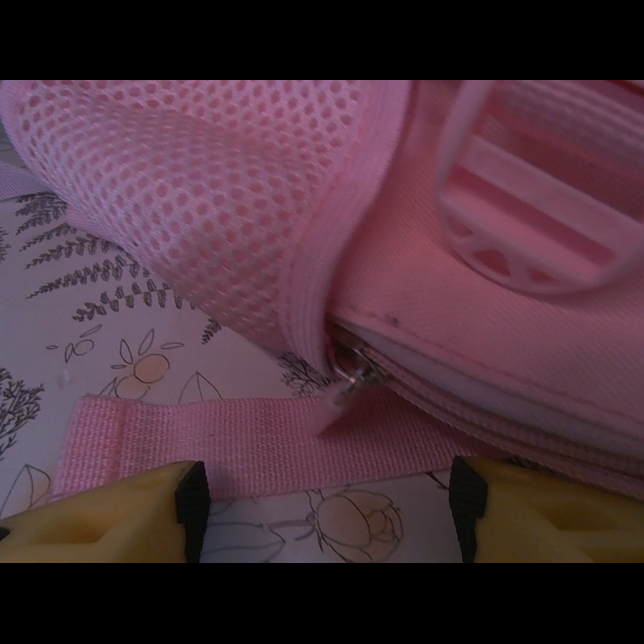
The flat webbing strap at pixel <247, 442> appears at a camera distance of 10.5 centimeters.
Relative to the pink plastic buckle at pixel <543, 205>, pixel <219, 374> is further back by 6.1 centimeters.
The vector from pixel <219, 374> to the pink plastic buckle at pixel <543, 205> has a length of 9.2 centimeters.
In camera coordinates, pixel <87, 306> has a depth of 13.9 centimeters.
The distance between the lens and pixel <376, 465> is 10.1 centimeters.
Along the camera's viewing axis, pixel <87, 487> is 9.7 centimeters out.
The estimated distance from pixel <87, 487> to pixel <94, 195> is 6.7 centimeters.
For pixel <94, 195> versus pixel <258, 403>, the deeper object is pixel <258, 403>.
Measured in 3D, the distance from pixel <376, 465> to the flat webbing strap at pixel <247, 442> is 3.3 centimeters.
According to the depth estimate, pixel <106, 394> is 11.5 centimeters from the camera.
